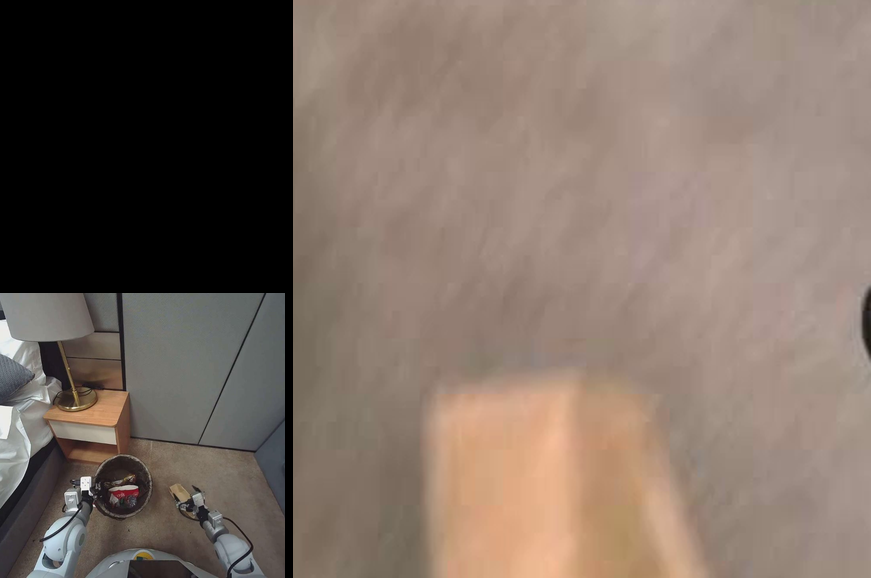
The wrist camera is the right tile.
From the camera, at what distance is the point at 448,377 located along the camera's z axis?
28.7cm

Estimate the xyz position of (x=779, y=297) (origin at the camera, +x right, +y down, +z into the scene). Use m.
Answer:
(0.072, 0.002, 0.338)

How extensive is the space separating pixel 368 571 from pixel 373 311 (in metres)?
0.074

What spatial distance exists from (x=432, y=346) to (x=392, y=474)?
0.040 metres

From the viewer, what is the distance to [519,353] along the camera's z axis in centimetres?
29.9

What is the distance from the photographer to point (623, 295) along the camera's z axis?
321 mm

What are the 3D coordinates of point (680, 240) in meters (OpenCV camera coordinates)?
(0.036, -0.014, 0.340)

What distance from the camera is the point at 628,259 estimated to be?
0.330m

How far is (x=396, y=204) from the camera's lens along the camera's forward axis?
31.6 centimetres

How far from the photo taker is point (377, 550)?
0.829ft

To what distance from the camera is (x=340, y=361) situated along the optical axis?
0.279 meters

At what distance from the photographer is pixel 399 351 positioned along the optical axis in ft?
0.942

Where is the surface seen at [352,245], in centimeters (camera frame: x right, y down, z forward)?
(-8.5, -1.2, 30.2)

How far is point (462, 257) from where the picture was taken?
0.312 m
